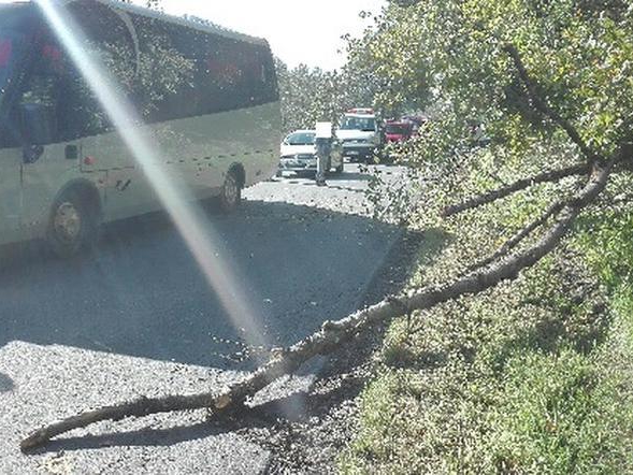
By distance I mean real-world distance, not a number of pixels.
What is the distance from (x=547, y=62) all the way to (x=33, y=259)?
256 inches

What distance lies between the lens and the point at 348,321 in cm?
550

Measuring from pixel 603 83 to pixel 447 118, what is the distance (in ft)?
7.47

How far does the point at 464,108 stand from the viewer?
328 inches

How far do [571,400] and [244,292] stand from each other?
4.45 metres

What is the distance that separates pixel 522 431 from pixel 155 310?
4.29 meters

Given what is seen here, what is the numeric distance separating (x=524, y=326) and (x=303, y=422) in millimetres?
2184

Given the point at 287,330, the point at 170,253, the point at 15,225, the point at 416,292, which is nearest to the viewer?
the point at 416,292

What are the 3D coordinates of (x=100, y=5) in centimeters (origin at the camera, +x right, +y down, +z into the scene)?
(-285, -306, 1015)

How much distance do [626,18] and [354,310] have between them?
12.4 ft

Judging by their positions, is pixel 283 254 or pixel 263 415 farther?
pixel 283 254

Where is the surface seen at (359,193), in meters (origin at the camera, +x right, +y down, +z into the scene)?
(1.05, -1.06, 18.72)

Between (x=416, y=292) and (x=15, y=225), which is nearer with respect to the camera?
(x=416, y=292)

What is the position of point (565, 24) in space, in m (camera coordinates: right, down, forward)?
(2.79, -2.38, 8.57)

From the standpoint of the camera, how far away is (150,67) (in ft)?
37.7

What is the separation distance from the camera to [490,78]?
8191mm

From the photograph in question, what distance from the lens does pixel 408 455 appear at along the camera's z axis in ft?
13.3

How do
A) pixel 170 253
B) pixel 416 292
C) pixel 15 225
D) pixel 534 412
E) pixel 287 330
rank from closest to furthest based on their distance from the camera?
pixel 534 412 < pixel 416 292 < pixel 287 330 < pixel 15 225 < pixel 170 253

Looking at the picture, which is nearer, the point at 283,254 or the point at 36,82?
the point at 36,82

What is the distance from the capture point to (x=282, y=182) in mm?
22815

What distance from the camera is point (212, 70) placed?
43.9 feet

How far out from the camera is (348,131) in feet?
111

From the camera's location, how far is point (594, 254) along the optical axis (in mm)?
7393
